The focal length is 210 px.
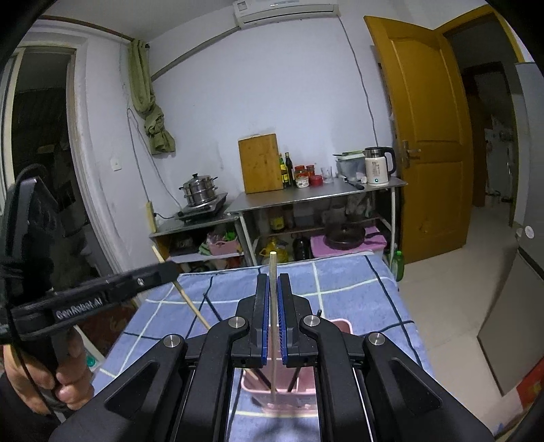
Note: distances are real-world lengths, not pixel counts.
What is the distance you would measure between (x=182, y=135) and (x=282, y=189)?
98.3 cm

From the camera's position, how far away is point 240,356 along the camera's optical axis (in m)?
0.06

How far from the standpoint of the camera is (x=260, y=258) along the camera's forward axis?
5.208 feet

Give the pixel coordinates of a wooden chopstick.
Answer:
(272, 316)

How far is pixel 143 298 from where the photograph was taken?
49.21 inches

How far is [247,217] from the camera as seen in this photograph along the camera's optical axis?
1415 millimetres

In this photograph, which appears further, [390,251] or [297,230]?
[297,230]

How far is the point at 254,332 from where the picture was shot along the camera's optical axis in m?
0.07

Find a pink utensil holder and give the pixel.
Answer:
(344, 326)

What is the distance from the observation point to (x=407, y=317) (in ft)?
1.11

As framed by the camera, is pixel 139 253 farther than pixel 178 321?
Yes

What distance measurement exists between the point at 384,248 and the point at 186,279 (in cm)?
128.0

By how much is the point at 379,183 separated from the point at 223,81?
1.41 m

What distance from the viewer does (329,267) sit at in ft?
1.92

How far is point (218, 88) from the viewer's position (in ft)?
4.54

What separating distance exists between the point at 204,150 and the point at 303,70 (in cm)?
104.1

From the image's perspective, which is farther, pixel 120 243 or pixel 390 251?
pixel 390 251

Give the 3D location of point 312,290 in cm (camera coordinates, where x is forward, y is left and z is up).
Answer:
(52.1, -11.1, -16.0)

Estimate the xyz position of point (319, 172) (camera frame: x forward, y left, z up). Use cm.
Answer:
(156.1, -38.6, 43.5)
